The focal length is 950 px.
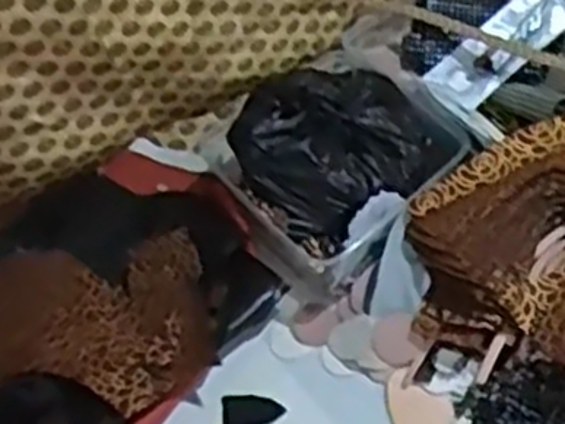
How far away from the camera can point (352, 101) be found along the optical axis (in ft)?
2.333

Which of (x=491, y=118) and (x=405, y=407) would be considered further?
(x=491, y=118)

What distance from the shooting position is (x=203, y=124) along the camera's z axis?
872mm

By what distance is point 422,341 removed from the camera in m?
0.664

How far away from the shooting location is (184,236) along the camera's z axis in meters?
0.704

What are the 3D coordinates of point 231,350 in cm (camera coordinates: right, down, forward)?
(-3.7, 10.1, 70.2)

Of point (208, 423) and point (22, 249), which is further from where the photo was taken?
point (22, 249)

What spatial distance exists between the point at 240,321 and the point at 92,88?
0.223m

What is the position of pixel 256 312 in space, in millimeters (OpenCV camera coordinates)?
(-18, 72, 687)

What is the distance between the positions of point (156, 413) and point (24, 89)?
25.4 centimetres

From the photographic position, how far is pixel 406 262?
0.679 metres

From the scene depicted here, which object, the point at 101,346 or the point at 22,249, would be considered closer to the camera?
the point at 101,346

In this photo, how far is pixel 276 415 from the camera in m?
0.671

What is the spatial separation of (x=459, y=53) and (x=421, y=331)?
0.843 feet

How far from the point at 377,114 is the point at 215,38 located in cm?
16.6

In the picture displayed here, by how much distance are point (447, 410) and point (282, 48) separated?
0.360 meters

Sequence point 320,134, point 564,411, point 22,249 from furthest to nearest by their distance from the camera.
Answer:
point 22,249
point 320,134
point 564,411

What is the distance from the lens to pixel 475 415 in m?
0.640

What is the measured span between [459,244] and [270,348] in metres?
0.160

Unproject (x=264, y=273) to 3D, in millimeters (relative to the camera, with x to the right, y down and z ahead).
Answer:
(-13, 46, 720)

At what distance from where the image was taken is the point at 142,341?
0.677 m

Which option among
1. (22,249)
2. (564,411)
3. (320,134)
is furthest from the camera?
(22,249)

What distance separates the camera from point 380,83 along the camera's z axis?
74.2cm
